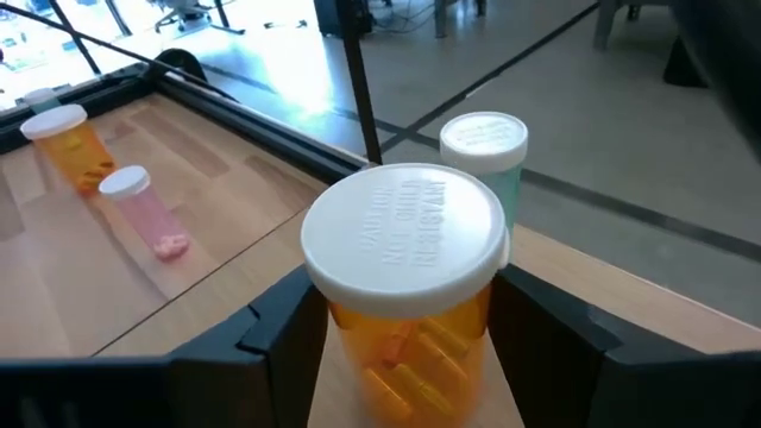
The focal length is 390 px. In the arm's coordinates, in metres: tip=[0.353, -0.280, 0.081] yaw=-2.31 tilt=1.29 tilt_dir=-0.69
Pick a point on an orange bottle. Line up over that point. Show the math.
Orange bottle: at (404, 285)
Spot straight below the gripper: (416, 280)
Error right in the image ~ -0.002 m
Error up in the image ~ -0.028 m
Image right, in the arm's axes = (cos(yaw), sin(yaw)) = (cos(-2.31), sin(-2.31)) = (-0.674, -0.739)
Image up, in the arm's axes = (-sin(yaw), cos(yaw)) = (0.739, -0.674)
Move = error right * image right + error up * image up = -0.002 * (-0.674, -0.739) + (-0.028) * (0.739, -0.674) = (-0.019, 0.020) m
New position = tip + move = (0.353, -0.280) + (-0.019, 0.020) = (0.334, -0.260) m
Distance to move = sqrt((-0.019)**2 + 0.020**2) = 0.028 m
Lined up before the move (within 0.02 m)? 0.028 >= 0.02, so no
